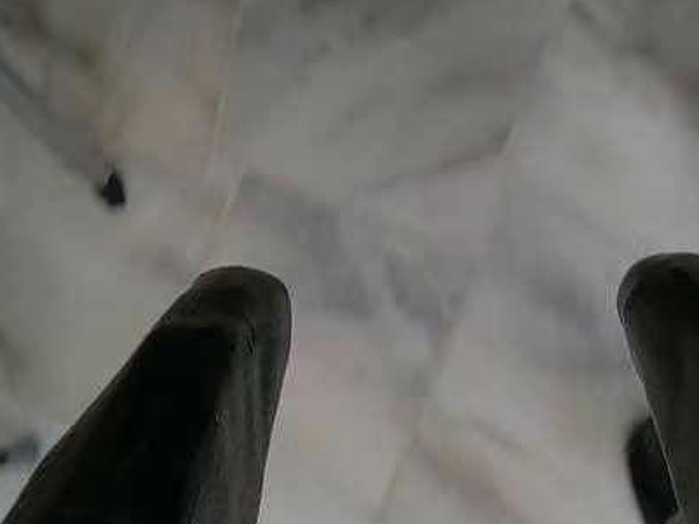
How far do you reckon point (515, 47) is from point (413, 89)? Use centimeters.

10.5 cm

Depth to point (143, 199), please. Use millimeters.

809 mm

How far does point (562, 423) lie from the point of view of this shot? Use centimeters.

65.5 cm

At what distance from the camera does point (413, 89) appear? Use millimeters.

696 mm

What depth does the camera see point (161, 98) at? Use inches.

31.7 in

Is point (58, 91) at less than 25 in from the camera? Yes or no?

no

